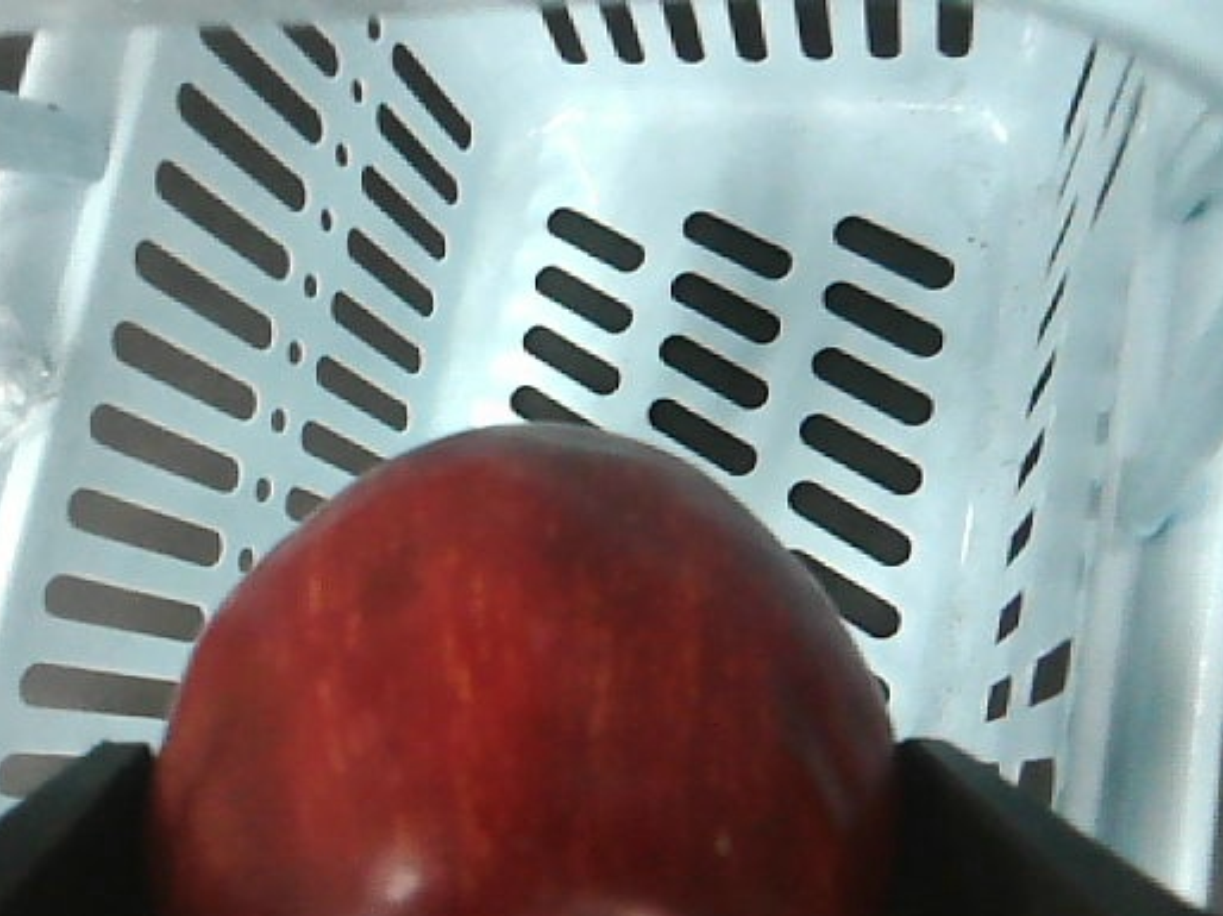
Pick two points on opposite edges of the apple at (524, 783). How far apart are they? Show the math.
Actual size ≈ 6.6 cm
Edges: (155, 783), (893, 783)
Size in the image = 893 − 155 = 738 px
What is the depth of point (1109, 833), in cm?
15.3
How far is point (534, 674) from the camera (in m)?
0.093
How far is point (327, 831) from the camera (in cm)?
9.0
